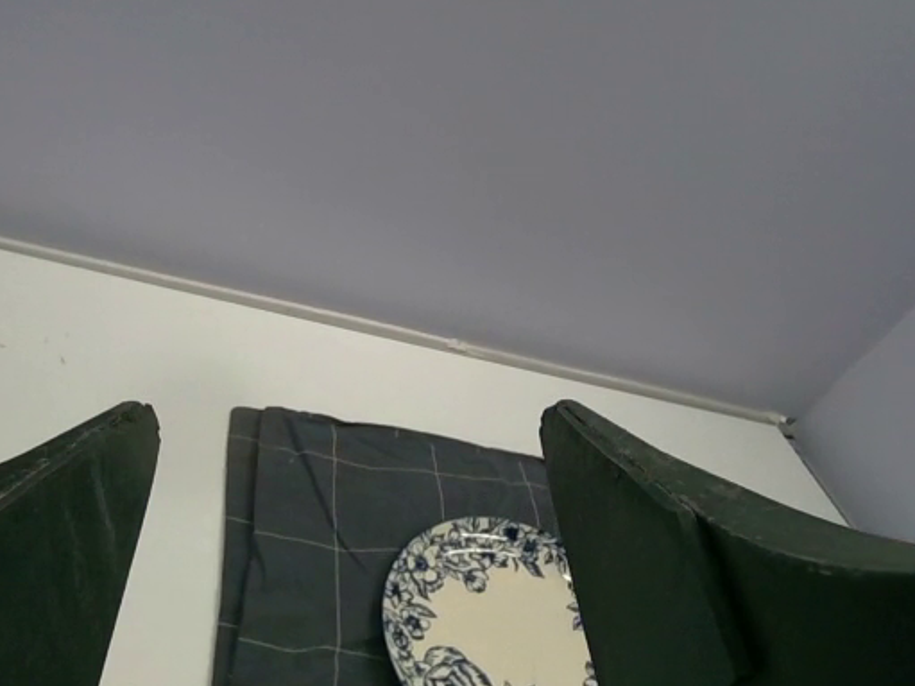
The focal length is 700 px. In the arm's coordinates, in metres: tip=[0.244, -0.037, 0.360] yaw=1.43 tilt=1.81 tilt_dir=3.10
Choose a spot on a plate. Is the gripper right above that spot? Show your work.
Plate: pixel (486, 642)
Going straight down, the gripper lands: below the image
Error right in the image ≈ 0.220 m
Error up in the image ≈ 0.181 m
Image right, in the arm's axes = (cos(yaw), sin(yaw)) = (cos(1.43), sin(1.43)) = (0.140, 0.990)
Image up, in the arm's axes = (-sin(yaw), cos(yaw)) = (-0.990, 0.140)
Move = error right · image right + error up · image up = 0.220 · (0.140, 0.990) + 0.181 · (-0.990, 0.140) = (-0.148, 0.243) m
Target = tip + move = (0.244, -0.037) + (-0.148, 0.243) = (0.096, 0.206) m
Length of the move = √((-0.148)² + 0.243²) = 0.285 m
Lined up (within 0.02 m)? 0.285 ≥ 0.02, so no
